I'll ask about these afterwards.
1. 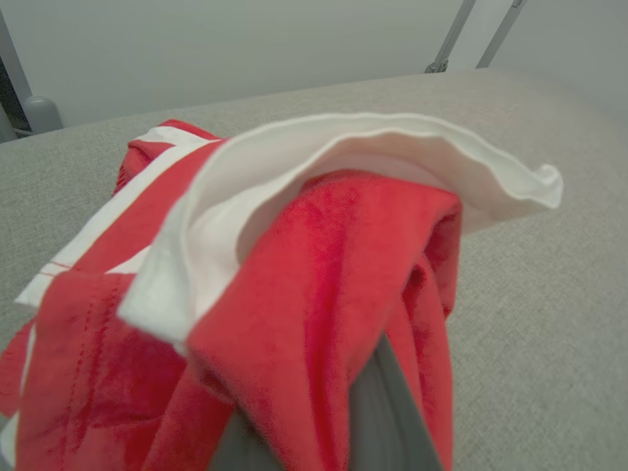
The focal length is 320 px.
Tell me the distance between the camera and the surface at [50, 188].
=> 22.5 cm.
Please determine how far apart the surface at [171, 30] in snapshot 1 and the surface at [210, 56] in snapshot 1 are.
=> 7.9 cm.
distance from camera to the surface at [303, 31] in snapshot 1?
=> 62.6 cm.
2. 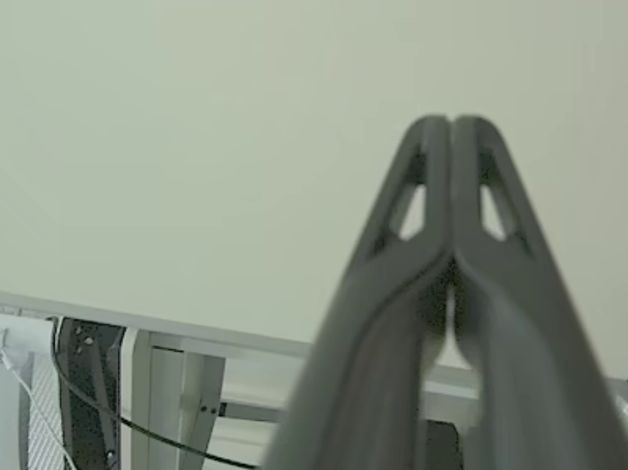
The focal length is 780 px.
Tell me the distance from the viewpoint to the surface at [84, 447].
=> 121.2 cm.
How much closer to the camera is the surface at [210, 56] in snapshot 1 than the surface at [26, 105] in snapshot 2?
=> 29.8 cm.
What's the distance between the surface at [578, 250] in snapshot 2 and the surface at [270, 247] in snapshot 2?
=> 36.5 cm.
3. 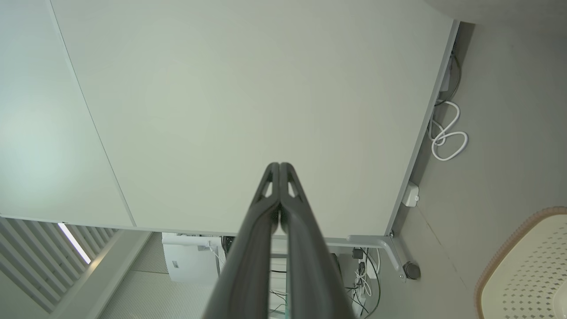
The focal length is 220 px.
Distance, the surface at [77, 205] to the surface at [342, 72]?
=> 123.1 cm.
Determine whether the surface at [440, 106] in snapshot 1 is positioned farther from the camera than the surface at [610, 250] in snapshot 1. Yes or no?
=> Yes.
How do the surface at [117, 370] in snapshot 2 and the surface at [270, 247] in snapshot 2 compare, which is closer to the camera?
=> The surface at [270, 247] in snapshot 2.
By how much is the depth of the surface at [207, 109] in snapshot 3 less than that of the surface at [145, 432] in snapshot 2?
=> 52.5 cm.
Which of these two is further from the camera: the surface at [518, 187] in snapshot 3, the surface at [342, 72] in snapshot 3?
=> The surface at [342, 72] in snapshot 3.
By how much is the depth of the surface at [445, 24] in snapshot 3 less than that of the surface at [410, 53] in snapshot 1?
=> 32.3 cm.
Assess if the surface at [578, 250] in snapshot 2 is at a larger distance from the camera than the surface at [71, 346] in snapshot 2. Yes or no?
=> No.
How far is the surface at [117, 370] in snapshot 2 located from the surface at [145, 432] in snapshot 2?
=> 14.1 cm.
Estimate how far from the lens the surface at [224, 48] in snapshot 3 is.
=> 61.8 cm.
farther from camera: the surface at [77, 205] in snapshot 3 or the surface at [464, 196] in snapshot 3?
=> The surface at [77, 205] in snapshot 3.
